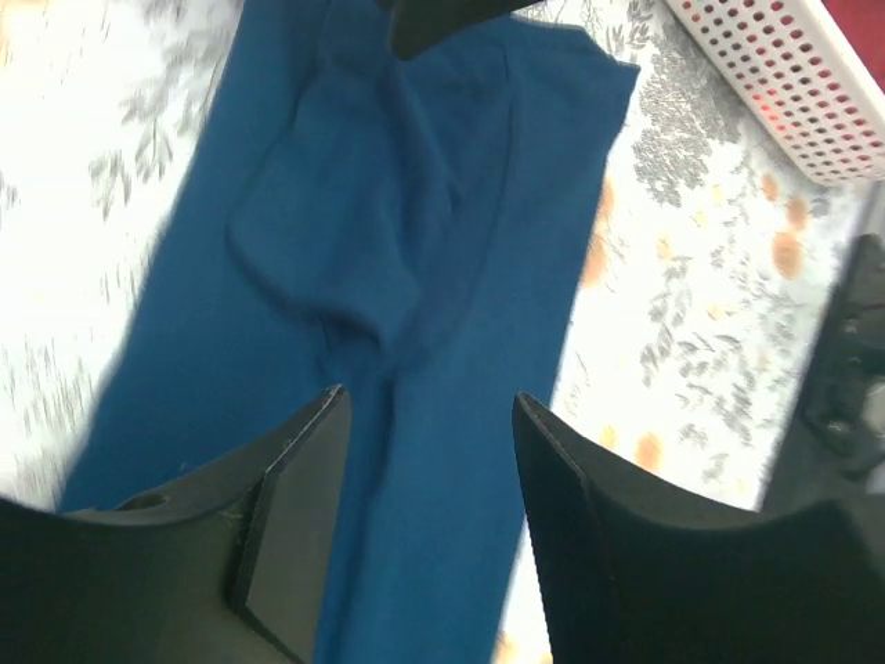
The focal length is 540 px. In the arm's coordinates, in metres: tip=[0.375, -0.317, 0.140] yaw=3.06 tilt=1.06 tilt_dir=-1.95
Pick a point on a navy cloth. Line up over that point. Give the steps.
Navy cloth: pixel (379, 234)
Spot straight below the gripper: (316, 400)
Gap right in the picture ≈ 0.029 m
Gap up in the picture ≈ 0.082 m
Picture right, in the arm's axes = (cos(yaw), sin(yaw)) = (cos(3.06), sin(3.06)) = (-0.997, 0.082)
Picture up, in the arm's axes = (-sin(yaw), cos(yaw)) = (-0.082, -0.997)
Move = gap right * picture right + gap up * picture up = 0.029 * (-0.997, 0.082) + 0.082 * (-0.082, -0.997) = (-0.036, -0.079) m
New position = tip + move = (0.375, -0.317) + (-0.036, -0.079) = (0.339, -0.396) m
Length of the move = sqrt((-0.036)^2 + (-0.079)^2) = 0.087 m
Lined up to begin with (within 0.02 m)? 0.087 >= 0.02, so no
